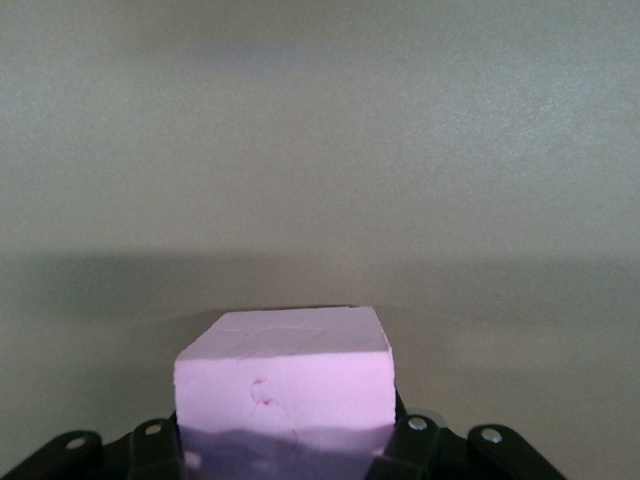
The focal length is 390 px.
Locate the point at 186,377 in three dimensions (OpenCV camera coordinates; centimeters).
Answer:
(-3.8, 3.8, 10.7)

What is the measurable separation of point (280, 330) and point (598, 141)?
0.16m

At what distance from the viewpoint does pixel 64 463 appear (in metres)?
0.10

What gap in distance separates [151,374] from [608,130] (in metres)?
0.24

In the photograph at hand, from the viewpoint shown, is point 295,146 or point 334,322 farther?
point 295,146

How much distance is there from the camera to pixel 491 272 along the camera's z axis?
0.18 metres

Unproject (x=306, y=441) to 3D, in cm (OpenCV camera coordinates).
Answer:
(-0.4, 5.5, 10.6)

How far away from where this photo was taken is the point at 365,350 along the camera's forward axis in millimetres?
109

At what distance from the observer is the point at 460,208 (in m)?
0.18

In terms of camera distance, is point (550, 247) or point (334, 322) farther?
point (550, 247)

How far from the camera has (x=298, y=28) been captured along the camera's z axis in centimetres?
17.2

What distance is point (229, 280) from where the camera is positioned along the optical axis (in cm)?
18.7

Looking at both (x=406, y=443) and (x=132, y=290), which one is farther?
(x=132, y=290)

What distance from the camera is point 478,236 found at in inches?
7.06

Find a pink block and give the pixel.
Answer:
(283, 375)

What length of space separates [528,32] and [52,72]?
0.712 ft

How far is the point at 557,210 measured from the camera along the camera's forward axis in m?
0.18

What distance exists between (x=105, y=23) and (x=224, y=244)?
0.11 m
